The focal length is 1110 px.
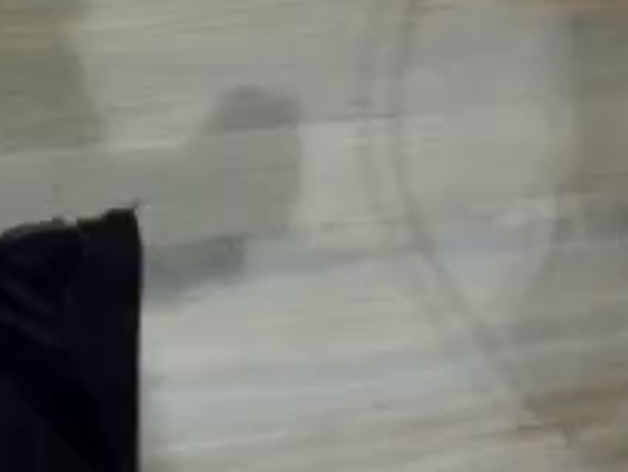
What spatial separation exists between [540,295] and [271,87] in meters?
0.171

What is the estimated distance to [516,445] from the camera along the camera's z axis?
0.571 metres

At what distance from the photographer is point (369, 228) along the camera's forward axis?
52.4 centimetres

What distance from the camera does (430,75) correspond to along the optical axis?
52.2 centimetres

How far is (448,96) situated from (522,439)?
0.566 ft

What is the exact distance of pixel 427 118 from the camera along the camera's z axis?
1.723ft

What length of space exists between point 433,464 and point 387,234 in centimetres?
11.5

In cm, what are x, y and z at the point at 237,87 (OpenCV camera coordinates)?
(-3.4, -6.6, 48.9)

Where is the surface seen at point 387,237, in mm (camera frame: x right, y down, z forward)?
(33, 0, 528)

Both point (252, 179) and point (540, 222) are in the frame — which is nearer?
point (252, 179)

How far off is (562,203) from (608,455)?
13.0cm

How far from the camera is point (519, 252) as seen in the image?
1.818 ft

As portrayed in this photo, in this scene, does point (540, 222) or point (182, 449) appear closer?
point (182, 449)

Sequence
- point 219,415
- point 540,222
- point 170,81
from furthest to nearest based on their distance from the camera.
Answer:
point 540,222 > point 219,415 > point 170,81

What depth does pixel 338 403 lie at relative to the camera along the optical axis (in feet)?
1.746

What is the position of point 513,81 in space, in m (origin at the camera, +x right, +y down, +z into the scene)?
(0.091, -0.073, 0.538)

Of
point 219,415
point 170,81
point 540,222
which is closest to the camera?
point 170,81

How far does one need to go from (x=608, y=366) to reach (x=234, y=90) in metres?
0.237

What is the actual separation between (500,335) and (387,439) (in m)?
0.074

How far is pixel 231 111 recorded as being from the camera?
490 mm

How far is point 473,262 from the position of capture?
546 mm

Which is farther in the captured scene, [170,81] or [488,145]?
[488,145]

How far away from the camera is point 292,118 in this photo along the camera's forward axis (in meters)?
0.501
